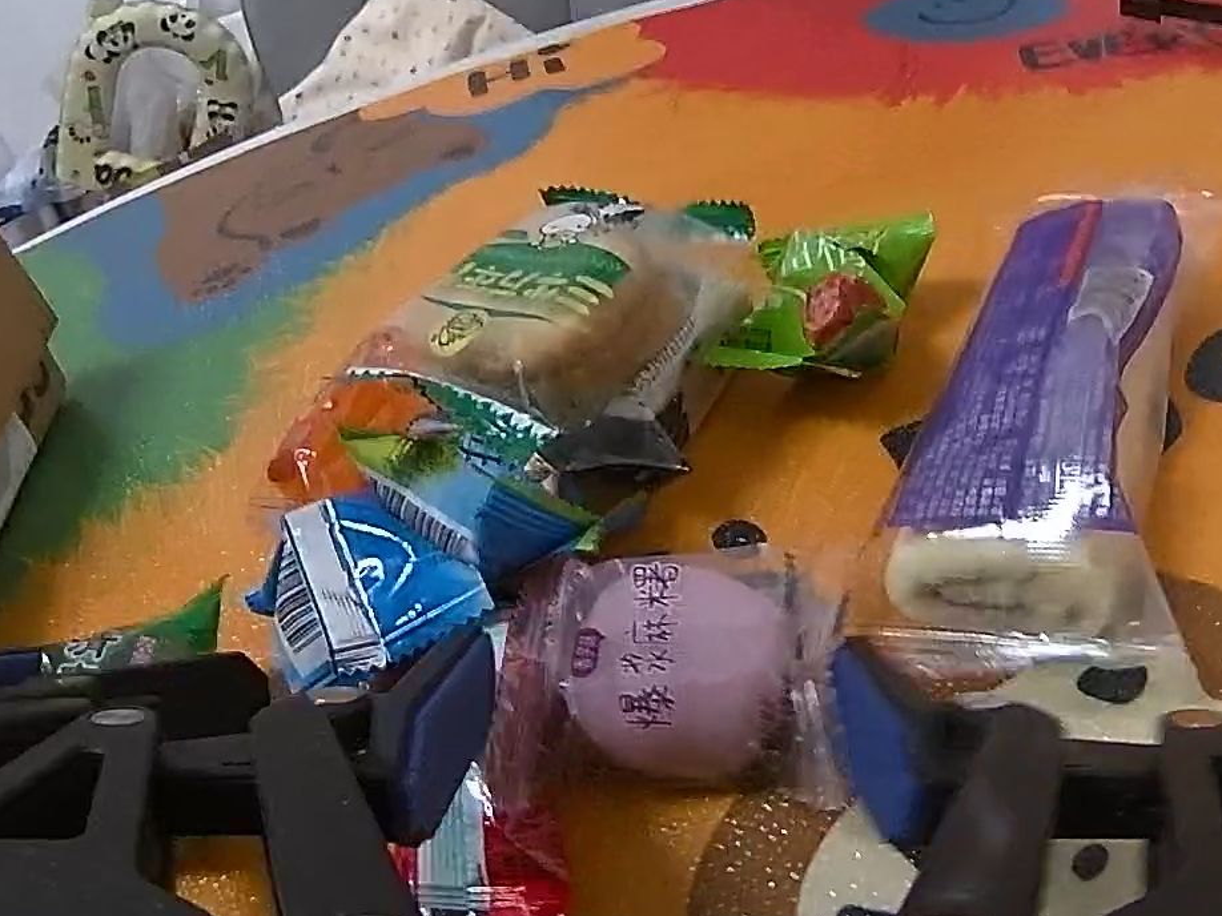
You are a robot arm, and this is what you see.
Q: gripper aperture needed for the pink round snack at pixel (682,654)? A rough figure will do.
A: It's about 3 centimeters across.
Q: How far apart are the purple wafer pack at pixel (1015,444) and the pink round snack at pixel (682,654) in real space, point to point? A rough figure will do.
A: About 7 centimeters.
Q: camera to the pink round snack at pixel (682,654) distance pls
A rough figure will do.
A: 16 centimeters from the camera.
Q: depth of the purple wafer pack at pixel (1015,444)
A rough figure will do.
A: The camera is 17 centimeters from the purple wafer pack at pixel (1015,444).
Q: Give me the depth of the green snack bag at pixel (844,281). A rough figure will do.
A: Close to 22 centimeters.
